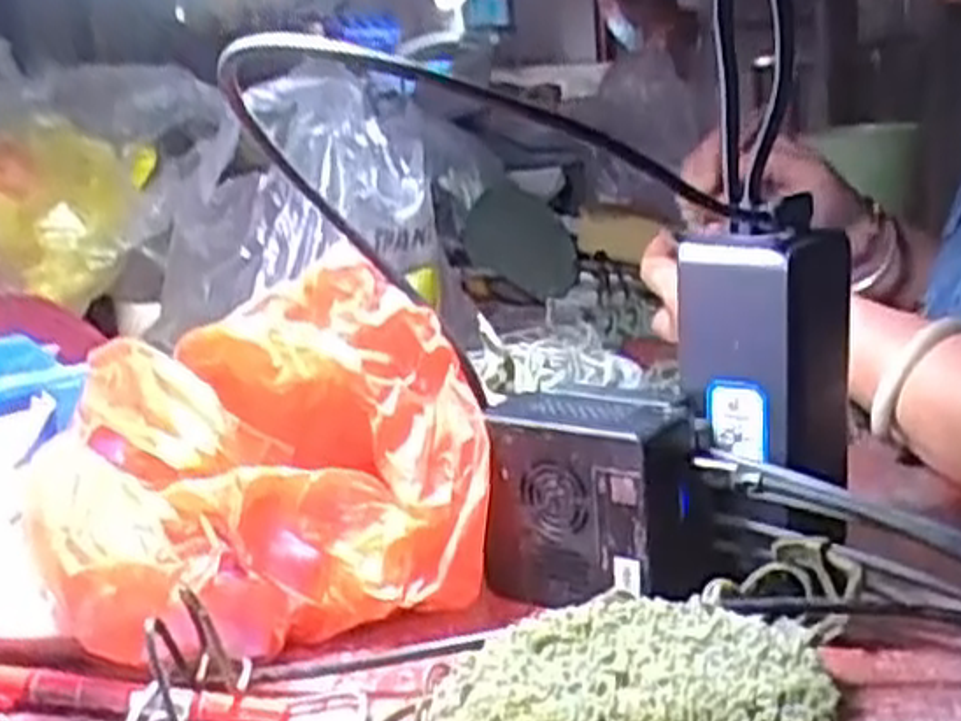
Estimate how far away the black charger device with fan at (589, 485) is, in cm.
45.5
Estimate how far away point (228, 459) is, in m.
0.400
